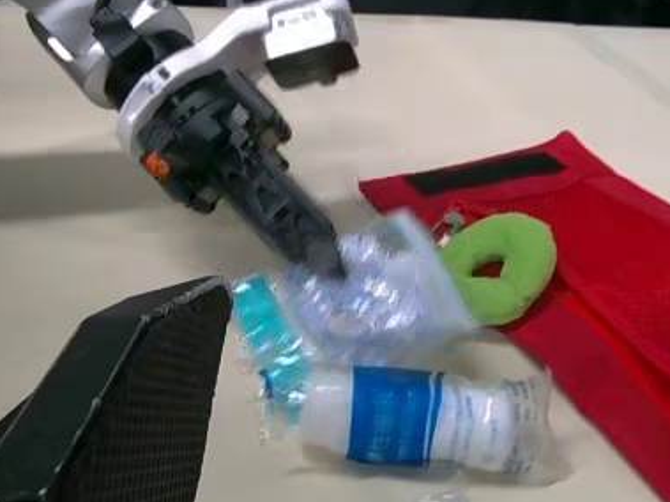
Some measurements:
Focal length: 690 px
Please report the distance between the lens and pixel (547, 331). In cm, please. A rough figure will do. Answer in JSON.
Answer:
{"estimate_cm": 34}
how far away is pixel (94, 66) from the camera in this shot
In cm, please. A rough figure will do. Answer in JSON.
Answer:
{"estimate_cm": 33}
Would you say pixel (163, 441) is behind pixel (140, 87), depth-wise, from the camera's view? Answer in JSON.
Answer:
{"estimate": false}
